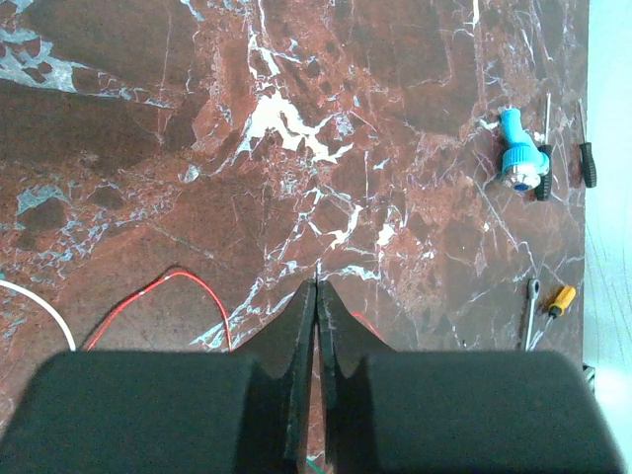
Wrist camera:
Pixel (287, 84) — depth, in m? 0.246 m
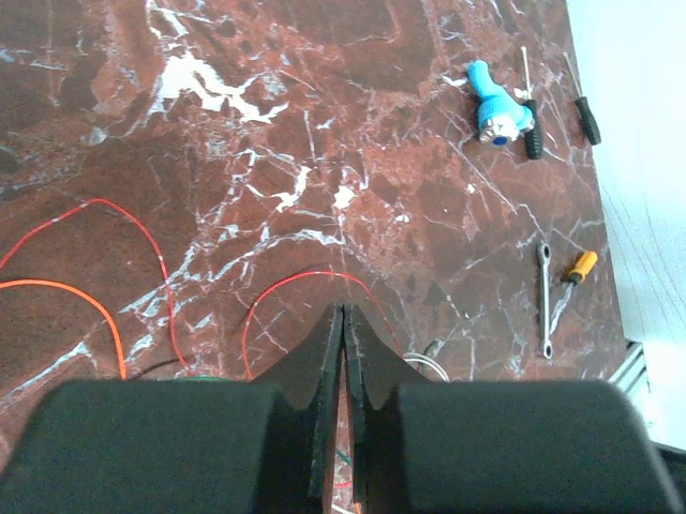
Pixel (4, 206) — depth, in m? 0.192 m
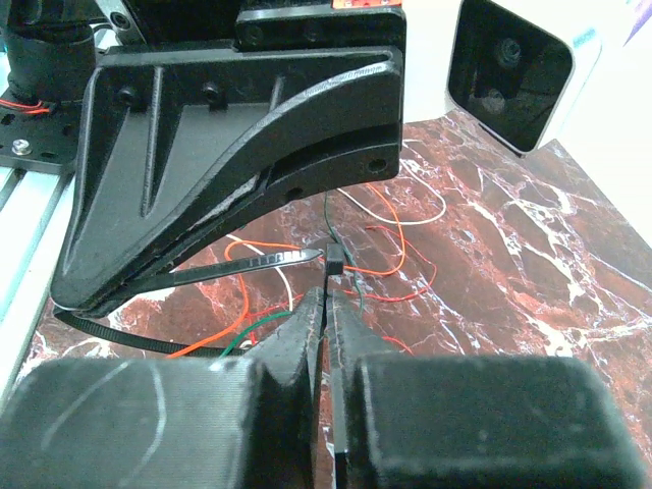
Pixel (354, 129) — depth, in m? 0.127 m
